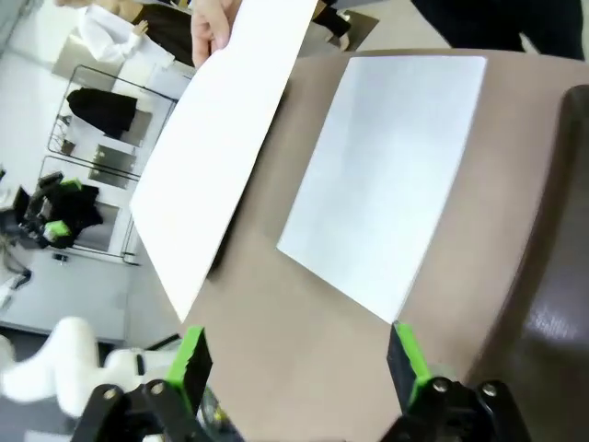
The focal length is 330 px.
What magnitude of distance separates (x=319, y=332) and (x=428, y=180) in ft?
0.692

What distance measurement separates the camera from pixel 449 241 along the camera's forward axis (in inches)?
11.18

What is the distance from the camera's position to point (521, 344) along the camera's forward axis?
0.206 metres

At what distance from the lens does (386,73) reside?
14.98 inches

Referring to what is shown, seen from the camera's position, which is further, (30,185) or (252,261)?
(30,185)

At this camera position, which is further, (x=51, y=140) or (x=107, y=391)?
(x=51, y=140)

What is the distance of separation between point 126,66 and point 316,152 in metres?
4.189

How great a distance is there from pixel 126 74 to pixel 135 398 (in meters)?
4.496

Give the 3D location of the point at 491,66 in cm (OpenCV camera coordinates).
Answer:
(20.3, -17.0, 27.3)

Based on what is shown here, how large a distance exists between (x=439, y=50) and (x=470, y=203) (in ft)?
0.639

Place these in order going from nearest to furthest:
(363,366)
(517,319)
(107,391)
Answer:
(107,391) < (517,319) < (363,366)

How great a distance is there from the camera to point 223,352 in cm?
52.6

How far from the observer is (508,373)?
208 millimetres

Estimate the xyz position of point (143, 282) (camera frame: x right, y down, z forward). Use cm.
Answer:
(-196.1, 66.3, 392.6)

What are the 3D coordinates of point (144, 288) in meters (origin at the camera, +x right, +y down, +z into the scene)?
(-1.893, 0.728, 3.834)

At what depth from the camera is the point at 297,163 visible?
1.564ft

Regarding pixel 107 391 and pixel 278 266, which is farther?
pixel 278 266

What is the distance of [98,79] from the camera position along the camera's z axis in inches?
132.94

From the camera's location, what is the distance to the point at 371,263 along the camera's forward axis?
13.60 inches

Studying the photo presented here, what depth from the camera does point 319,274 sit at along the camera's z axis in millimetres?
399

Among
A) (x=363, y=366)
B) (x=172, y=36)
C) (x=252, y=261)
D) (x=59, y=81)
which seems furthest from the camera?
(x=59, y=81)

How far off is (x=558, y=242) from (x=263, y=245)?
389 millimetres

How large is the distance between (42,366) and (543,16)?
50.63 inches
